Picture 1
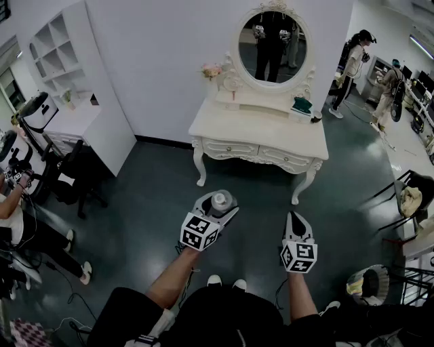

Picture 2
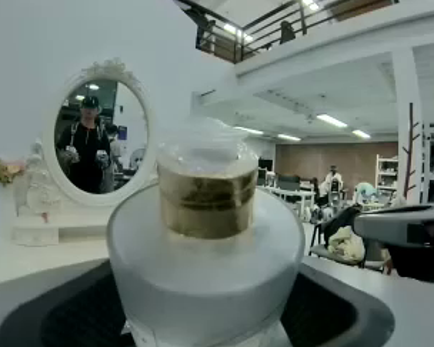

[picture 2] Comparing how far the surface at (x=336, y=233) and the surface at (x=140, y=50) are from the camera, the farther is the surface at (x=336, y=233).
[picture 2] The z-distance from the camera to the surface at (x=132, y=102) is 1039 millimetres.
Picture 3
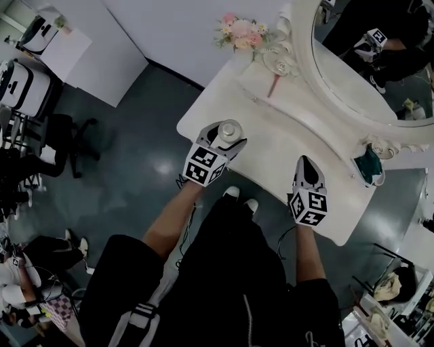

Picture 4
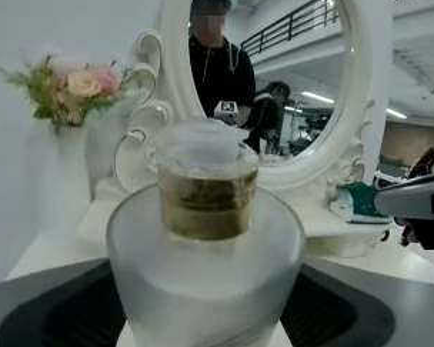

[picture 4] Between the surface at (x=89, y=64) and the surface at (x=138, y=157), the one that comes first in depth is the surface at (x=89, y=64).
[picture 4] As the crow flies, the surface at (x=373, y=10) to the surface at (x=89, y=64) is 800 millimetres.
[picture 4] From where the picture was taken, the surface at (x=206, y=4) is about 373 millimetres away.
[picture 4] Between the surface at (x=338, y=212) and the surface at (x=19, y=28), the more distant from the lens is the surface at (x=338, y=212).
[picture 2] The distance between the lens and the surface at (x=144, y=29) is 1013 millimetres.
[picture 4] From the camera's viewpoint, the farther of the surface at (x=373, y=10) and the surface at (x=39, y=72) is the surface at (x=373, y=10).
